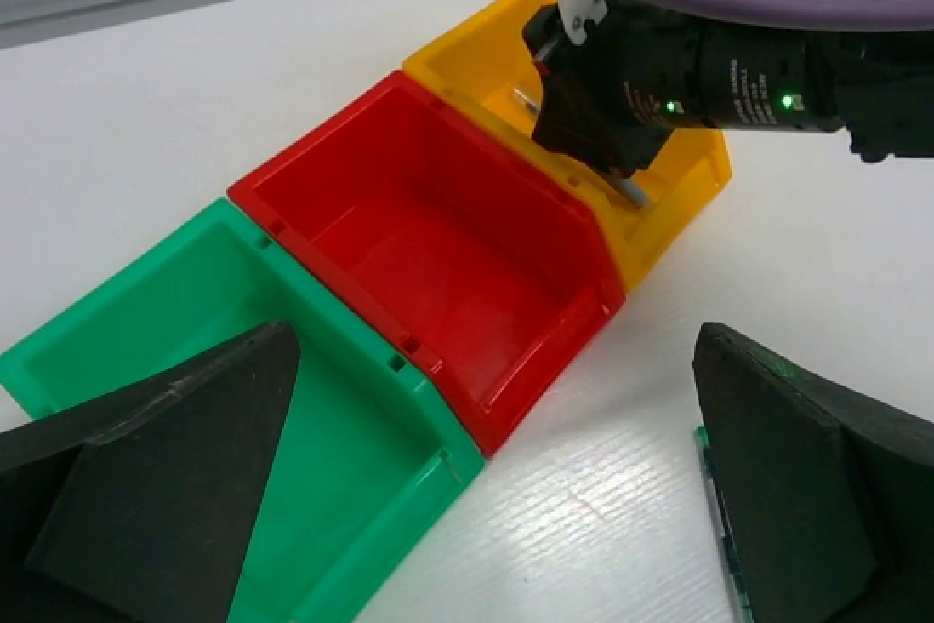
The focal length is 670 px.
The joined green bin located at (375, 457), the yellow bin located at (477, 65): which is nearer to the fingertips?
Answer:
the joined green bin
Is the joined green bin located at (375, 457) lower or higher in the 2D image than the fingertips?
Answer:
lower
